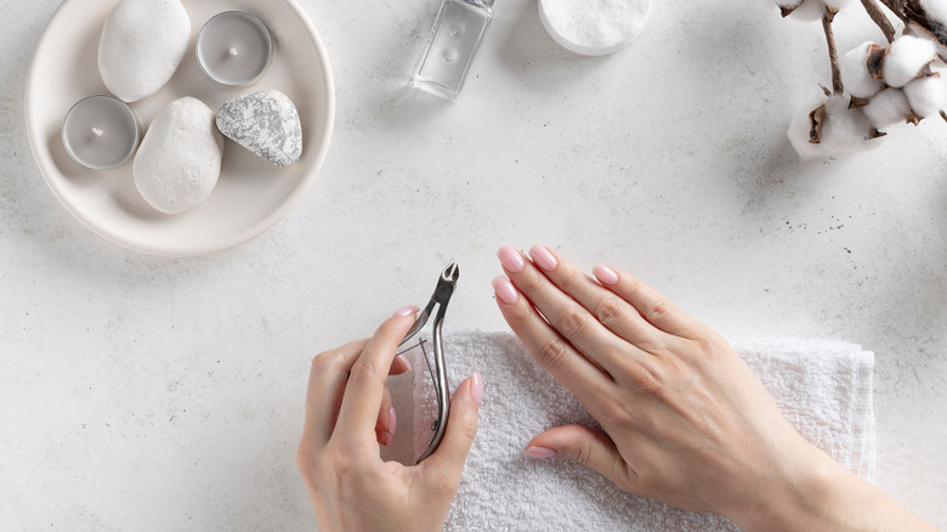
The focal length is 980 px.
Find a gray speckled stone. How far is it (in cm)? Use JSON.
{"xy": [264, 126], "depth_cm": 47.9}
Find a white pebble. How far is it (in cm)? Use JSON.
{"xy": [179, 157], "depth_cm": 47.9}
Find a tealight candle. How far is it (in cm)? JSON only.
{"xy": [101, 133], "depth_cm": 49.2}
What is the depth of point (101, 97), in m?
0.490
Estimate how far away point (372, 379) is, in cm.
43.4
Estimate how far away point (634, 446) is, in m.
0.458
